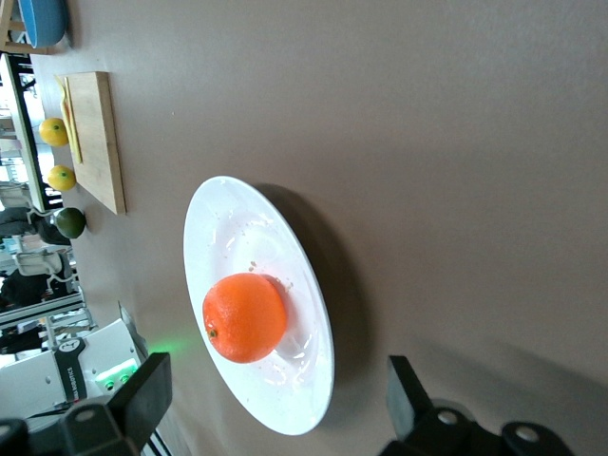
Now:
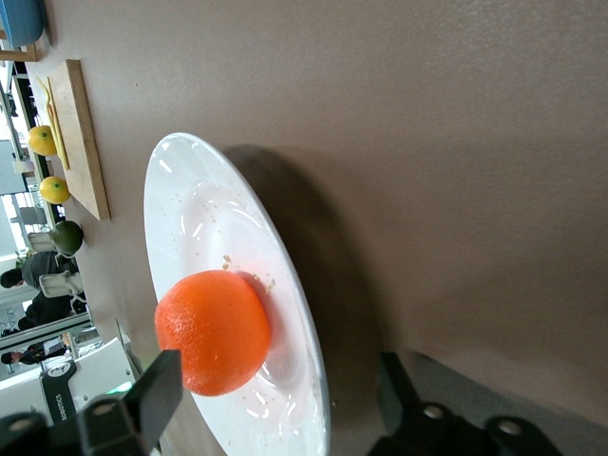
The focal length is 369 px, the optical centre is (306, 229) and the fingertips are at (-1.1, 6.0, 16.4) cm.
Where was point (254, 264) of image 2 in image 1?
[276, 270]
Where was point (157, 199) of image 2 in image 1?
[198, 216]
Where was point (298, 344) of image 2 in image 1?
[309, 329]
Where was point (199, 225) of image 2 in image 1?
[231, 237]
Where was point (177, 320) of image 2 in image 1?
[225, 309]
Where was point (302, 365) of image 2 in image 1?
[310, 343]
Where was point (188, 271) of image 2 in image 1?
[217, 270]
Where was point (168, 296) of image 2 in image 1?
[216, 292]
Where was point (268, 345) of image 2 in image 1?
[285, 328]
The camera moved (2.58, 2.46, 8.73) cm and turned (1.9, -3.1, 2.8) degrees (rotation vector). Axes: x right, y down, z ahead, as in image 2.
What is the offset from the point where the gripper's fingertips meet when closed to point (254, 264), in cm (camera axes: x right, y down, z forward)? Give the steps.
In image 1: (276, 270)
Lens distortion: small
With the camera's turn undone = (276, 270) rotated by (-1.9, 3.1, -2.8) degrees = (298, 283)
Shift in x = 298 - 254 = 44 px
Pixels from centre = 298 - 306 = -8 px
Depth = (focal length · move right - pixels from centre · move ahead) / shift = (369 · 2.58 - (-8) · 8.73) / 44 = (952.02 - (-69.84)) / 44 = 1021.86 / 44 = 23.2 cm
Right of the camera = (x - centre x) · depth / focal length = (254 - 306) · 23.2 / 369 = -3.3 cm
Down from the camera = (y - centre y) · depth / focal length = (264 - 229) · 23.2 / 369 = 2.2 cm
From the fingertips = (right, down, depth) - fingertips = (-3.3, 2.2, 23.2) - (-1.1, 6.0, 16.4) = (-2.2, -3.8, 6.8) cm
Is that point where the fingertips would close? no
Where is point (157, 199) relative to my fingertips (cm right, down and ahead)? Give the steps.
In image 1: (198, 216)
Lens distortion: small
With the camera's turn undone = (198, 216) rotated by (-1.9, 3.1, -2.8) degrees = (219, 233)
Shift in x = 219 - 157 = 62 px
Pixels from centre = 219 - 306 = -87 px
Depth = (focal length · move right - pixels from centre · move ahead) / shift = (369 · 2.58 - (-87) · 8.73) / 62 = (952.02 - (-759.51)) / 62 = 1711.53 / 62 = 27.6 cm
Right of the camera = (x - centre x) · depth / focal length = (157 - 306) · 27.6 / 369 = -11.1 cm
Down from the camera = (y - centre y) · depth / focal length = (199 - 229) · 27.6 / 369 = -2.2 cm
From the fingertips = (right, down, depth) - fingertips = (-11.1, -2.2, 27.6) - (-1.1, 6.0, 16.4) = (-10.0, -8.2, 11.2) cm
Is that point where the fingertips would close? no
